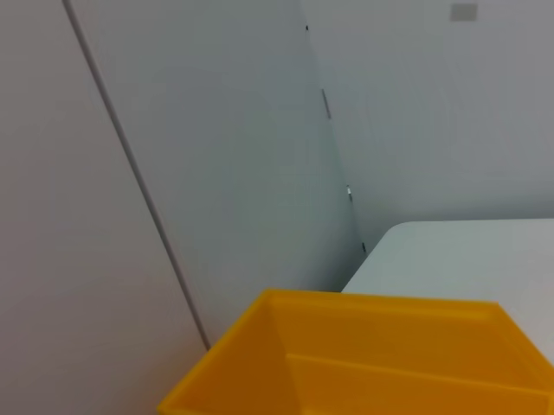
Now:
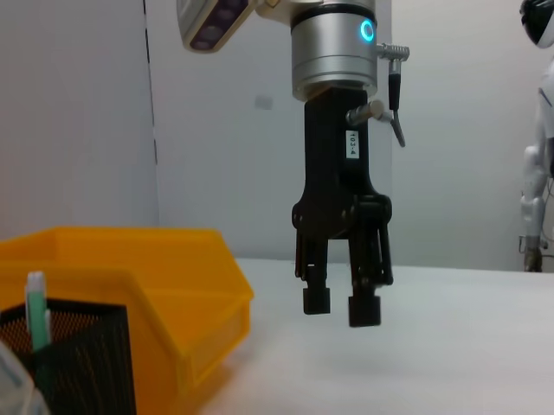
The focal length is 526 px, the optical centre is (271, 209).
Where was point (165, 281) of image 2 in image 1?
[425, 363]
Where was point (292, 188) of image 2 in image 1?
[519, 122]
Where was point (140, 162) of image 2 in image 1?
[314, 128]
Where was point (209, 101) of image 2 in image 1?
[387, 28]
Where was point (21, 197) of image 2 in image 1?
[212, 246]
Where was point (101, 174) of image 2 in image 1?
[281, 167]
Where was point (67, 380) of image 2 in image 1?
out of view
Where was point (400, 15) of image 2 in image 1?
out of view
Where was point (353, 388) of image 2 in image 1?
out of view
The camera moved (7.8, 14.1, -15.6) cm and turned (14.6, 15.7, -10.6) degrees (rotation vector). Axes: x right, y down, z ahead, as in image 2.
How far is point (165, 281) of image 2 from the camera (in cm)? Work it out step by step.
In image 1: (425, 363)
Lens distortion: small
Without the rotation = (425, 363) rotated by (-14.6, -15.7, 10.6) degrees = (240, 530)
Shift in y = 530 - 281 = 249 px
Pixels from centre = 530 - 209 = 321 px
Depth = (focal length * move down - pixels from centre * move ahead) / shift = (526 * 14.1 - 321 * (-15.6)) / 249 = (7416.6 - (-5007.6)) / 249 = 12424.2 / 249 = 49.9 cm
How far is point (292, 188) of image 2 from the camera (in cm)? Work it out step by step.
In image 1: (519, 122)
Lens distortion: small
Without the rotation = (519, 122) rotated by (-14.6, -15.7, 10.6) degrees = (358, 289)
Shift in y = 289 - 188 = 101 px
Pixels from centre = 289 - 209 = 80 px
Depth = (focal length * move down - pixels from centre * move ahead) / shift = (526 * 14.1 - 80 * (-15.6)) / 101 = (7416.6 - (-1248)) / 101 = 8664.6 / 101 = 85.8 cm
